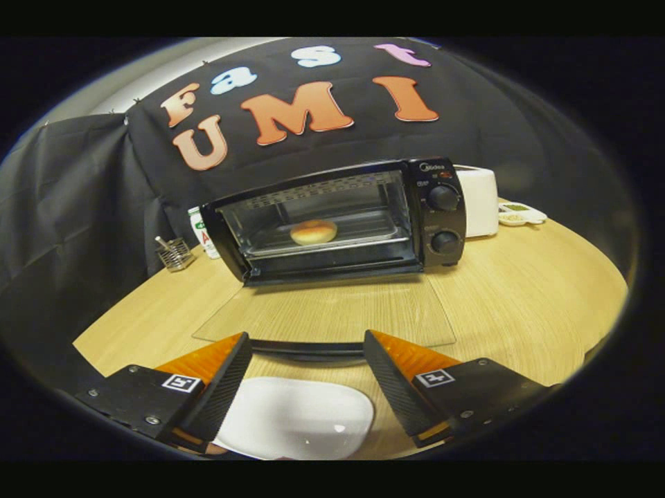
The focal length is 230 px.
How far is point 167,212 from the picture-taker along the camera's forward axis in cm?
95.7

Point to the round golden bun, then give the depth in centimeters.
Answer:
(313, 232), 32.5 centimeters

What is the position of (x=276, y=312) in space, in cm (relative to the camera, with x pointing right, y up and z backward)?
(-7.5, -9.9, -28.9)

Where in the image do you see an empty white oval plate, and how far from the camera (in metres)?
[299,418], 0.129 metres

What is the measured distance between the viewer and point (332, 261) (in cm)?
31.6

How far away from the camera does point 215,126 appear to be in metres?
0.710

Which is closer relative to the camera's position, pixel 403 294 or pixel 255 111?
pixel 403 294

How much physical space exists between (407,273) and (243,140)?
0.828m

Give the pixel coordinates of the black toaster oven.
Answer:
(341, 221)

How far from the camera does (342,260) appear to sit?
1.025ft

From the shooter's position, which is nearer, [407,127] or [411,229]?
[411,229]

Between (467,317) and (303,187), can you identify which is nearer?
(467,317)

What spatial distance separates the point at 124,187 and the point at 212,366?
4.008ft

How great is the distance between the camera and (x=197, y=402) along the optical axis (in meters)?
0.054

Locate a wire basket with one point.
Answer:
(174, 254)

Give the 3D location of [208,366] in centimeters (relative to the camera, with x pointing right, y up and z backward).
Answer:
(-6.0, -6.7, -8.6)

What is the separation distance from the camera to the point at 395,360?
0.101 meters

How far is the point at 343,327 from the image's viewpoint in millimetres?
238

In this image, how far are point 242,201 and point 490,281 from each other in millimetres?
351

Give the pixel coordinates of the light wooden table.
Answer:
[521, 297]

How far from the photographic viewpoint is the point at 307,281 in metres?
0.316

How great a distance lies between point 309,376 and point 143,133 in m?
1.359
